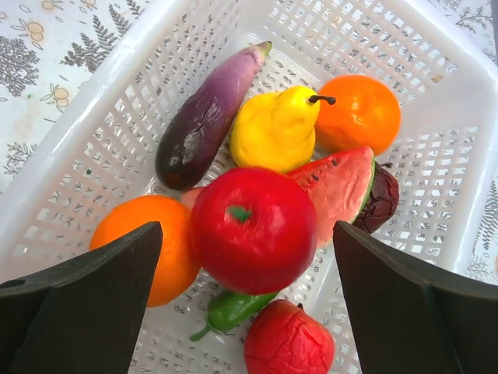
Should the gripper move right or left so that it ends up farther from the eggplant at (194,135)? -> right
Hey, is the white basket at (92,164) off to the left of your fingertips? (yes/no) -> Yes.
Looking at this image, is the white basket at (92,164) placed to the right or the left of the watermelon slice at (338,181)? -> left
